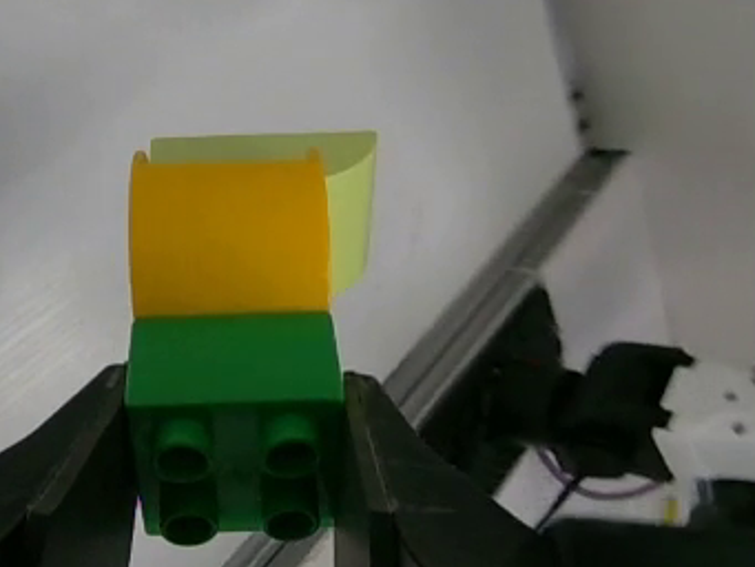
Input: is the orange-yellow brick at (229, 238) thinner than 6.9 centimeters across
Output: Yes.
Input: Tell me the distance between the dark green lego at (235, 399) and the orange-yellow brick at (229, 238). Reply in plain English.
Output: Approximately 2.8 centimeters.
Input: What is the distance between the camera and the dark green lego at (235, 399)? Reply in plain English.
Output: The camera is 12.5 centimeters from the dark green lego at (235, 399).
